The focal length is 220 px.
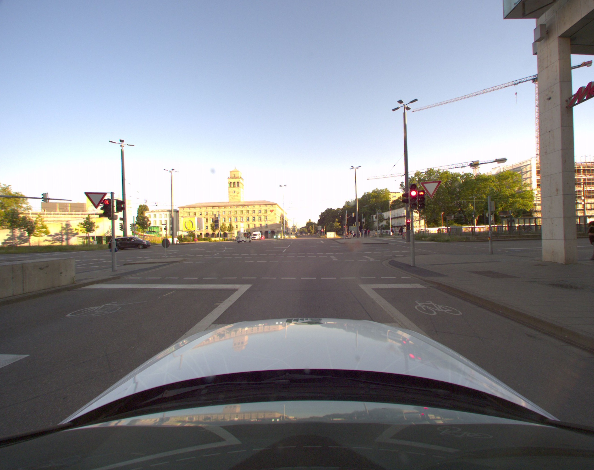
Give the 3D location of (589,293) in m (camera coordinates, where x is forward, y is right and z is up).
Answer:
(5.14, 6.66, -1.36)

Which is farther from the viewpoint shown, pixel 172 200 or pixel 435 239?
pixel 172 200

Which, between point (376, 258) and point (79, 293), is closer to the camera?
point (79, 293)

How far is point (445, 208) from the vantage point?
74.3m

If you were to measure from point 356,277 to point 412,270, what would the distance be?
256cm

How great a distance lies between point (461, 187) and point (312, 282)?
83.4 m

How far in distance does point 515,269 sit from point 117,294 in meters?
12.9

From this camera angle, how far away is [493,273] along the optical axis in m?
7.77

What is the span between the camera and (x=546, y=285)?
6.05m

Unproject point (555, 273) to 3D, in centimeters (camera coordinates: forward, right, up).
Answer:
(738, 844, -129)

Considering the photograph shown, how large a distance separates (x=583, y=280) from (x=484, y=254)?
7.38 m

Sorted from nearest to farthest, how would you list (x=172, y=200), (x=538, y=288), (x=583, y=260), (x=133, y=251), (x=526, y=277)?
(x=538, y=288) → (x=526, y=277) → (x=583, y=260) → (x=133, y=251) → (x=172, y=200)

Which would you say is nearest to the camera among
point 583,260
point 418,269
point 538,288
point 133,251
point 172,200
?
point 538,288

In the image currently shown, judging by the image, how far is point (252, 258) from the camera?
13.9 m

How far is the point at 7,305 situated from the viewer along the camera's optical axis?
491cm

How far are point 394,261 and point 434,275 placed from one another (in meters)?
3.94

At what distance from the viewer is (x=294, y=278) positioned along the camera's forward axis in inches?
300

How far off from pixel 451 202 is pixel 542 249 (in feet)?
240

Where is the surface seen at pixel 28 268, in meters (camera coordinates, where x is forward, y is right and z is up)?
(5.63, -6.90, -0.87)

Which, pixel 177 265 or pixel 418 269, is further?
pixel 177 265

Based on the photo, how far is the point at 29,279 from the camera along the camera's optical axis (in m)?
5.61

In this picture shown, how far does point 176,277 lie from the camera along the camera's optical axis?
8.09m

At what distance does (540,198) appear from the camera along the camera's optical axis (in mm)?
9866
